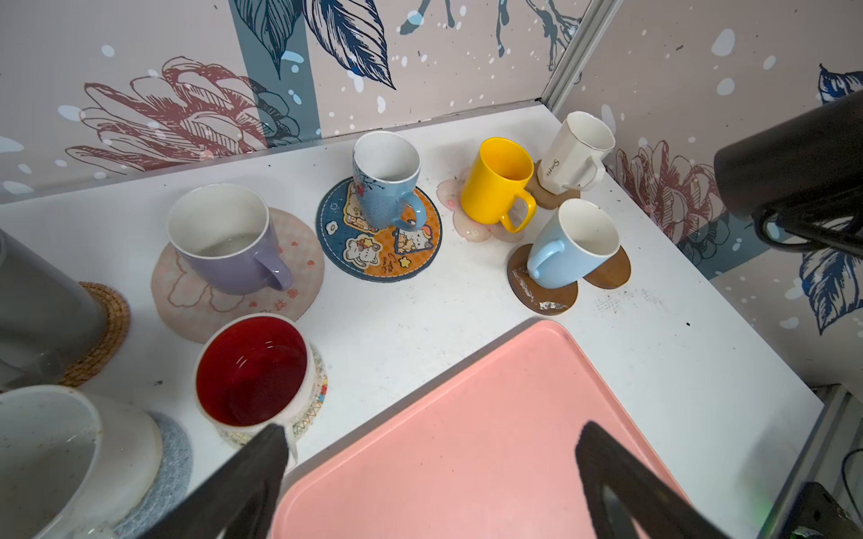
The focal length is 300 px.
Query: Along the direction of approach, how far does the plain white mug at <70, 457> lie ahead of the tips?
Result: ~87 mm
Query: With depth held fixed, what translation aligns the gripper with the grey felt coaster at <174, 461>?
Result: left by 221 mm; down by 174 mm
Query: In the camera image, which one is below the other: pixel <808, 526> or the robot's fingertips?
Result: pixel <808, 526>
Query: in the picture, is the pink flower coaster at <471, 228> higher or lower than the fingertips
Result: higher
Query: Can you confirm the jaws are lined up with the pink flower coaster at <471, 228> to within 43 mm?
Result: no
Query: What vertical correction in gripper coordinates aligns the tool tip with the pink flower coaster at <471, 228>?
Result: down by 82 mm
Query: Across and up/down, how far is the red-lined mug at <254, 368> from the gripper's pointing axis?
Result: left by 176 mm; down by 138 mm
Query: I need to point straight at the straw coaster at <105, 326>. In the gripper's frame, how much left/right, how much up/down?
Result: left by 319 mm; down by 98 mm
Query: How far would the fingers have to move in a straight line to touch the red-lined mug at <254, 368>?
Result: ~277 mm
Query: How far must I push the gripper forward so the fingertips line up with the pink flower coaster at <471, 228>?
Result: ~386 mm
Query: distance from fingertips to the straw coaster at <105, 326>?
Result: ~378 mm
